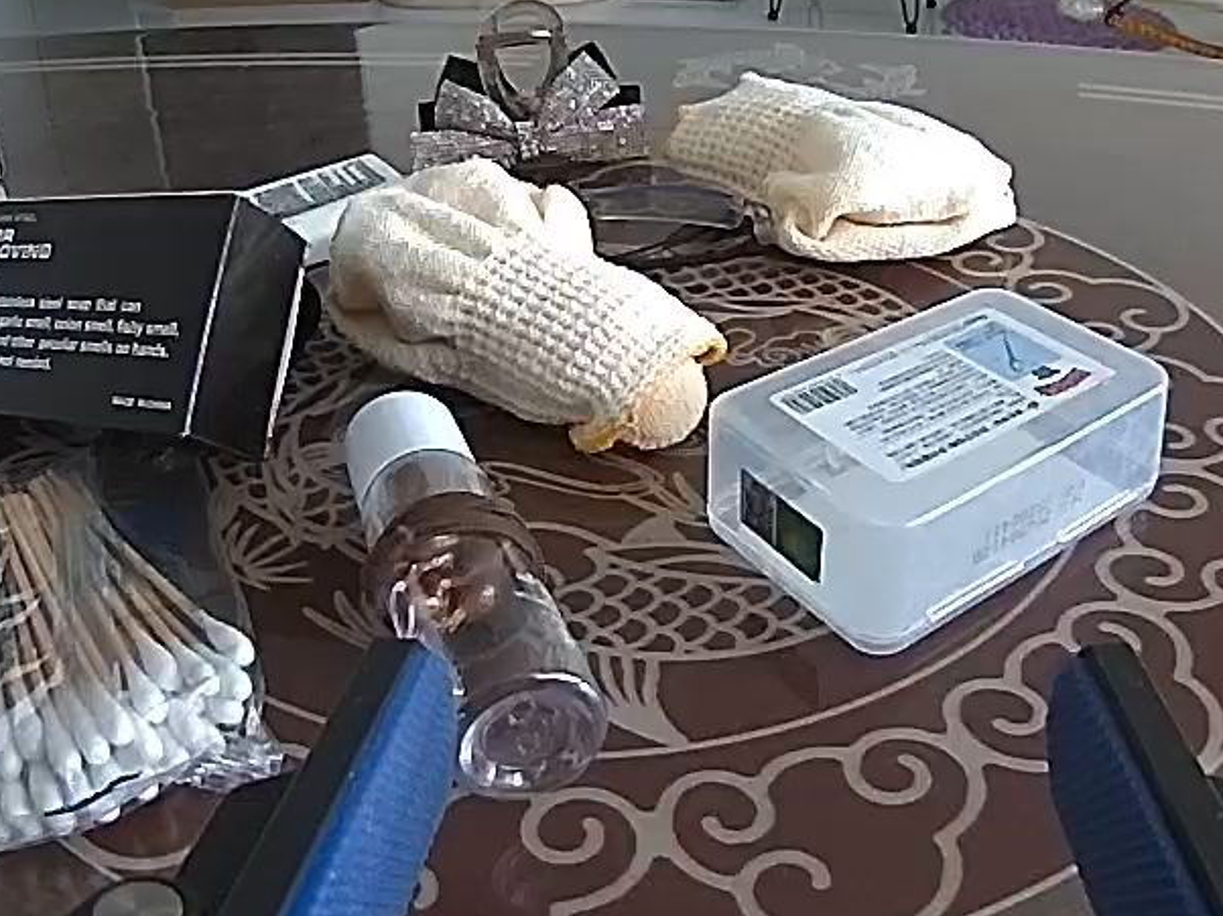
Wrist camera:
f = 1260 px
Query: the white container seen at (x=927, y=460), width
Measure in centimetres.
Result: 6.3 centimetres
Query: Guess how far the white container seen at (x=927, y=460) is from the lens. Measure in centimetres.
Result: Depth: 24.9 centimetres.
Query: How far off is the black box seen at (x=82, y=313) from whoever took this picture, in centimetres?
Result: Depth: 28.2 centimetres.
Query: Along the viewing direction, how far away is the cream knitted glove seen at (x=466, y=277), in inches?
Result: Estimated at 12.3 inches.
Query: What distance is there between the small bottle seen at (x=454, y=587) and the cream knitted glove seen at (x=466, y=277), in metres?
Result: I get 0.109 metres.
